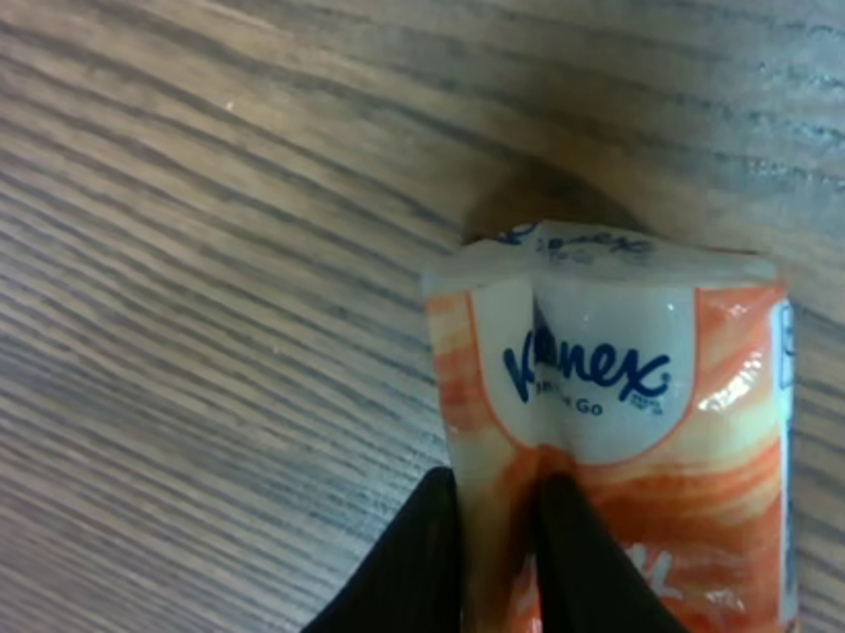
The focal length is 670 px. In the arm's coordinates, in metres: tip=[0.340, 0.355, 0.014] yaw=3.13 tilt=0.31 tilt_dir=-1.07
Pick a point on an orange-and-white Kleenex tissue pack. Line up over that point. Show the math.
Orange-and-white Kleenex tissue pack: at (613, 333)
Going straight down, the gripper lands at: (502, 504)
Offset right in the image ~ 0.015 m
Offset up in the image ~ 0.025 m
Image right, in the arm's axes = (cos(yaw), sin(yaw)) = (cos(3.13), sin(3.13)) = (-1.000, 0.012)
Image up, in the arm's axes = (-sin(yaw), cos(yaw)) = (-0.012, -1.000)
Move = offset right * image right + offset up * image up = 0.015 * (-1.000, 0.012) + 0.025 * (-0.012, -1.000) = (-0.015, -0.025) m
New position = tip + move = (0.340, 0.355) + (-0.015, -0.025) = (0.325, 0.330) m
Length of the move = sqrt((-0.015)**2 + (-0.025)**2) = 0.029 m
Lined up before moving (within 0.02 m)? 0.029 >= 0.02, so no
